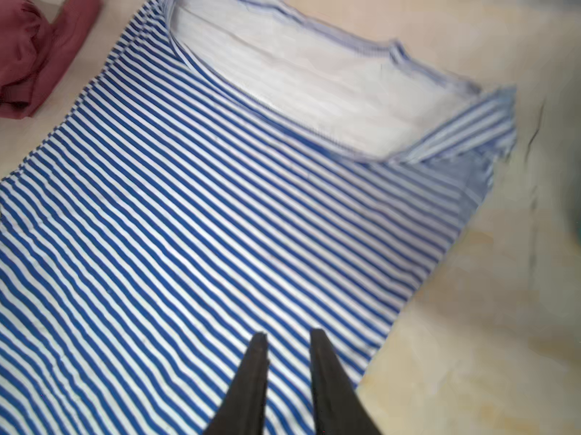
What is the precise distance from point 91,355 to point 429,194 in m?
0.32

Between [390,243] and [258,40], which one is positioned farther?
[258,40]

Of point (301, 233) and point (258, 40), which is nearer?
point (301, 233)

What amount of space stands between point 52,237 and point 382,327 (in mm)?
330

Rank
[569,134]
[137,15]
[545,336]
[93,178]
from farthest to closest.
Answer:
[137,15]
[93,178]
[569,134]
[545,336]

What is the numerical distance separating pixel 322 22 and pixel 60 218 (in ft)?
1.16

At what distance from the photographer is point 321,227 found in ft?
0.70

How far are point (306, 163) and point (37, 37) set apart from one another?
380 millimetres

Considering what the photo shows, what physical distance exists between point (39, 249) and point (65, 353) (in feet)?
0.35

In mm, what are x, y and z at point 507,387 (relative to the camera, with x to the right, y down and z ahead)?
(145, 106, 167)

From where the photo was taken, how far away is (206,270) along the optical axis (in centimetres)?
21.7

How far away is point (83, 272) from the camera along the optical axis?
0.23m

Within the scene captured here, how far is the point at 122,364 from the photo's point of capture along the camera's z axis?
0.21 meters

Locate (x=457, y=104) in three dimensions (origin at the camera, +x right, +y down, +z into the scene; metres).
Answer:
(0.153, -0.097, 0.227)

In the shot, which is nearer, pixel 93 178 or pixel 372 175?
pixel 372 175

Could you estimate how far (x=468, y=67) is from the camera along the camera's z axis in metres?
0.24

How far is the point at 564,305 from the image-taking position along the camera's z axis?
0.573ft

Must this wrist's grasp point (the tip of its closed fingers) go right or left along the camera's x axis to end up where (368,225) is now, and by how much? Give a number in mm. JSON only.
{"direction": "right", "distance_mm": 67}

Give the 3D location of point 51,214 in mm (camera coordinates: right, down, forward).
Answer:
(-260, -3, 258)

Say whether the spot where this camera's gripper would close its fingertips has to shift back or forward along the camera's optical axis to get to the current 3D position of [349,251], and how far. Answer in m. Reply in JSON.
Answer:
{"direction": "forward", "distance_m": 0.109}

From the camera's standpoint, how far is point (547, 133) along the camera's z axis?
0.683ft

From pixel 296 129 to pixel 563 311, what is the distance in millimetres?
243

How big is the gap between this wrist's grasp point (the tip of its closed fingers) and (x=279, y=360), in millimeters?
109

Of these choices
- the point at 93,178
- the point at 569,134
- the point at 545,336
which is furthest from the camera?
the point at 93,178

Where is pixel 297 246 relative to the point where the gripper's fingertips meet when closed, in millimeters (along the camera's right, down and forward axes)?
(8, -26, 116)

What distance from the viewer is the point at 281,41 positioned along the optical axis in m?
0.28

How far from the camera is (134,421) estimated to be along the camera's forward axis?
19.3cm
